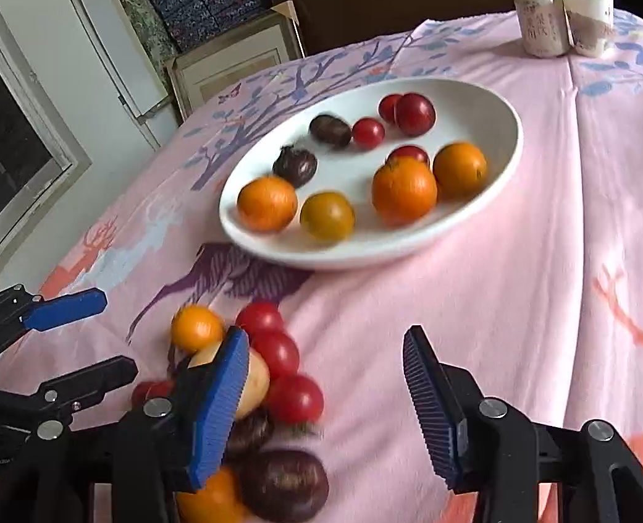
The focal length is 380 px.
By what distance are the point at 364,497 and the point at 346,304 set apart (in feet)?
0.40

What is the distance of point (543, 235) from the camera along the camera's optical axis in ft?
0.68

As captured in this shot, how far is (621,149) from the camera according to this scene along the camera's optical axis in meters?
0.22

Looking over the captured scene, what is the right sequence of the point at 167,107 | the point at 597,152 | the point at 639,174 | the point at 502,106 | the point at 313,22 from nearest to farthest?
the point at 639,174 < the point at 597,152 < the point at 502,106 < the point at 313,22 < the point at 167,107

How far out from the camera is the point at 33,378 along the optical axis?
30.7 centimetres

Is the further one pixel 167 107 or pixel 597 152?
pixel 167 107

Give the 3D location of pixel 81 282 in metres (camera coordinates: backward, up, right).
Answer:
(-0.417, -0.031, -0.307)

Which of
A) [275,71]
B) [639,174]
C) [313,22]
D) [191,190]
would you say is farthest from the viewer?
[313,22]

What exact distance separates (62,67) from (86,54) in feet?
0.41

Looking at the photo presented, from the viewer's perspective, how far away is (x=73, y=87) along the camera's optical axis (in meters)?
1.14

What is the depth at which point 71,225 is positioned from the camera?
1.19 metres

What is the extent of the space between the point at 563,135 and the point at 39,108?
1.61m

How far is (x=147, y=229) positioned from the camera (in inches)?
17.04

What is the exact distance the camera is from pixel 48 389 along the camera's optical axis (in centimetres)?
14.1

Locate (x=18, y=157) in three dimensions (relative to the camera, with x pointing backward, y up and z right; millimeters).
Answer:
(-1065, 370, -1159)

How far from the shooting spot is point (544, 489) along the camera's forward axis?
118 millimetres

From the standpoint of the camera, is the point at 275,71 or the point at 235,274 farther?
the point at 275,71

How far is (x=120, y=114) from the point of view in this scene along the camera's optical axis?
133.5cm

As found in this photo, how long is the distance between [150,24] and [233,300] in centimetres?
168.7

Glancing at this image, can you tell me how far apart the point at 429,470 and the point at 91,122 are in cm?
158.2

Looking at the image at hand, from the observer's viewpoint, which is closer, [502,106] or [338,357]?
[338,357]

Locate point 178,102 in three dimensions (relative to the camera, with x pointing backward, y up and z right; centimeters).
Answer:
(-148.7, 69.2, -63.6)

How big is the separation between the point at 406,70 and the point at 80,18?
144.7 cm
